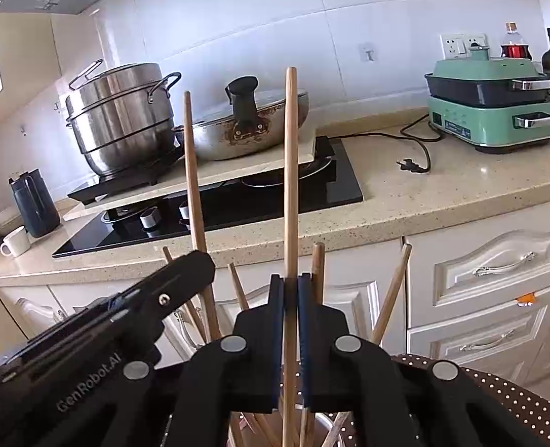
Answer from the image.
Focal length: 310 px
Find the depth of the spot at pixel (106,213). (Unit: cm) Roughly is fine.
Around 81 cm.
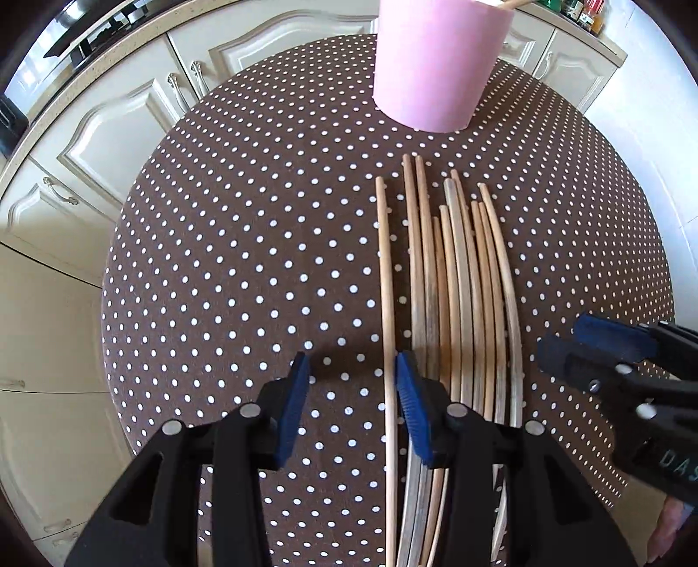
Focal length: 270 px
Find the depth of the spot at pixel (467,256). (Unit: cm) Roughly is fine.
Around 14 cm.
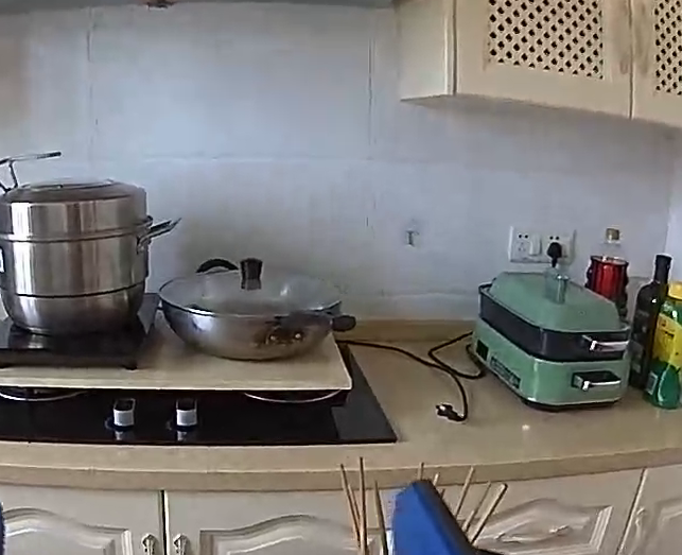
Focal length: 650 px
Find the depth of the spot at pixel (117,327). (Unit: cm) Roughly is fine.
Around 106 cm.
